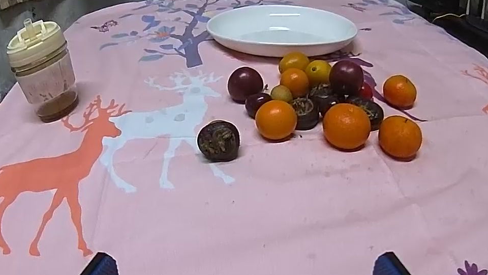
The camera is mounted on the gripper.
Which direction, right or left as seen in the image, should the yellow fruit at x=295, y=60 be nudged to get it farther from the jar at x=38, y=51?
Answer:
Right
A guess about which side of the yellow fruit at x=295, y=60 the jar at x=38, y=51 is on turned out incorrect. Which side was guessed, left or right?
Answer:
Right
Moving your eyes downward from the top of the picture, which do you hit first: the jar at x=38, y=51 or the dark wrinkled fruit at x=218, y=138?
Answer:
The jar
